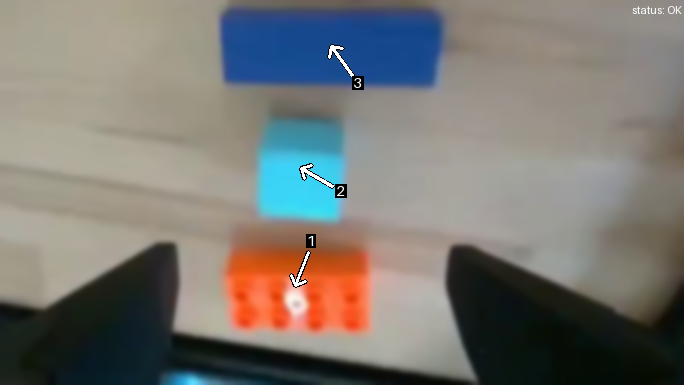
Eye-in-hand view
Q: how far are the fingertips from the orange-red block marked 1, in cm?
12.3 cm.
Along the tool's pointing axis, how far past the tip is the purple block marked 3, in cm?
8.3 cm.
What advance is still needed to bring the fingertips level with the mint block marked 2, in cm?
7.9 cm.
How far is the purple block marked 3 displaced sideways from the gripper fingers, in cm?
1.1 cm to the right.
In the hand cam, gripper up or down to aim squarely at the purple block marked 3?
Up.
